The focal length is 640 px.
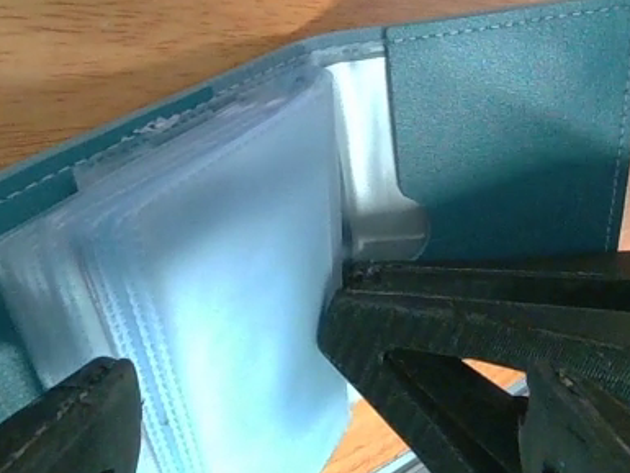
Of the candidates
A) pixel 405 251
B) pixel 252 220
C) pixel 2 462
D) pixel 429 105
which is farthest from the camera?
pixel 405 251

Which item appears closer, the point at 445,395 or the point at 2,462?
the point at 2,462

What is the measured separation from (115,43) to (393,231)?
0.269ft

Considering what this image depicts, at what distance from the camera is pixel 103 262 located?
0.304 feet

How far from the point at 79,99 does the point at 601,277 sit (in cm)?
12.1

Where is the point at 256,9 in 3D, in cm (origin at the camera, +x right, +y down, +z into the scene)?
(-1.2, -4.5, 12.2)

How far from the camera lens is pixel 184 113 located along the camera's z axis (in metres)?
0.12

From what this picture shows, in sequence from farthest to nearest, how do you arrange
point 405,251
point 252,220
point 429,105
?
point 405,251 → point 429,105 → point 252,220

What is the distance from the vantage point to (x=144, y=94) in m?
0.11

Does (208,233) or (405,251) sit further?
(405,251)

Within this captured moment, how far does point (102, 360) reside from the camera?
0.307 ft

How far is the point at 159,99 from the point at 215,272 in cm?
3.3

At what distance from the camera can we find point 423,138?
146mm

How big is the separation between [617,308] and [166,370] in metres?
0.11

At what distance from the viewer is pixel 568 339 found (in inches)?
4.84

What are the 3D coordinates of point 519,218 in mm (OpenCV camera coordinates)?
(51, -5, 158)

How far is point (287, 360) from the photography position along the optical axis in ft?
0.45

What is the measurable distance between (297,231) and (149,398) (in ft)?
0.14

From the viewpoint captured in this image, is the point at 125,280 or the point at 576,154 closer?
the point at 125,280

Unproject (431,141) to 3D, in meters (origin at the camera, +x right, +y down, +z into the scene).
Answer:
(0.027, -0.022, 0.146)

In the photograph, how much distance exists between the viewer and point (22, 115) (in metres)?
0.10

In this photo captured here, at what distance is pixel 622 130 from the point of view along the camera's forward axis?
14.5 cm
